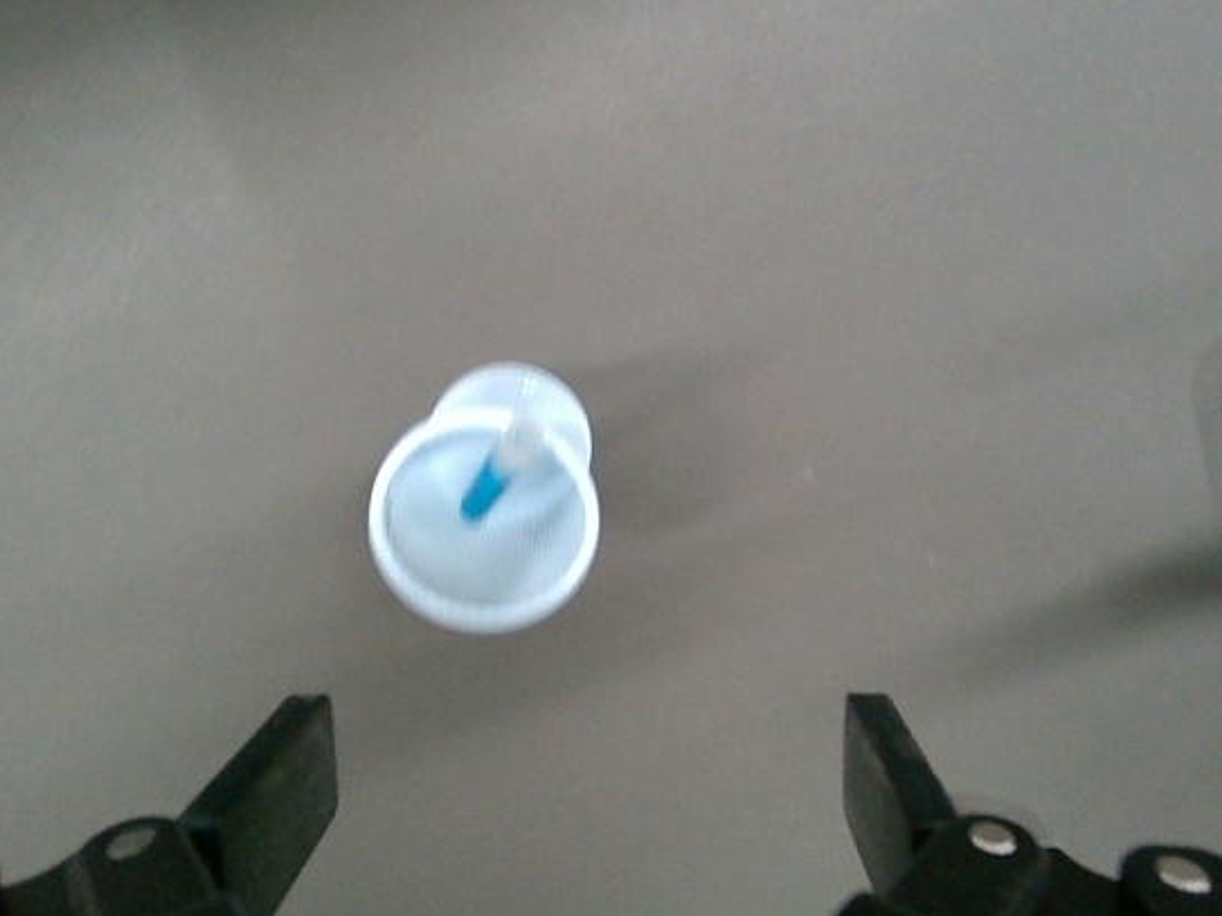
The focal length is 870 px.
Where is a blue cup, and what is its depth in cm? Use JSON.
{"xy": [433, 552], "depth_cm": 39.2}
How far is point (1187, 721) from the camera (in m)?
0.504
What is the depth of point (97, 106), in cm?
39.0
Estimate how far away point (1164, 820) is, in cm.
52.0
